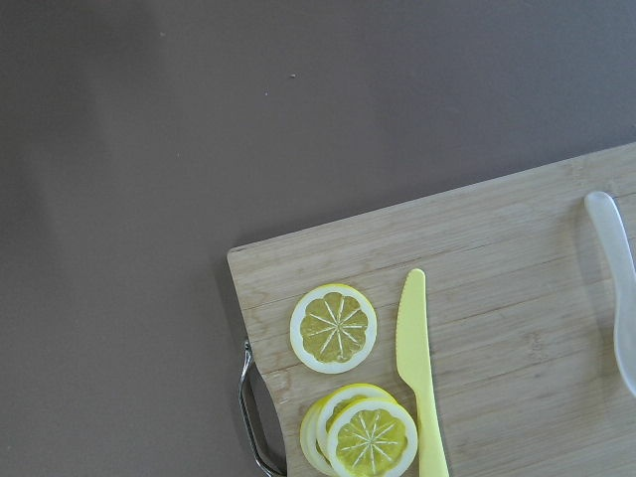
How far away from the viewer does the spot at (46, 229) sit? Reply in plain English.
30.7 cm or so.
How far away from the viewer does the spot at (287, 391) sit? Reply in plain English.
30.6 cm or so.
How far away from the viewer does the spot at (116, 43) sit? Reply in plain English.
30.8 cm or so.
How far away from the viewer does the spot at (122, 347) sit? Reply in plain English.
31.3 cm or so.
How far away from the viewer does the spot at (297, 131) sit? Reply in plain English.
31.9 cm or so.
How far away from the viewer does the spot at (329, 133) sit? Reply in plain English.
32.1 cm or so.
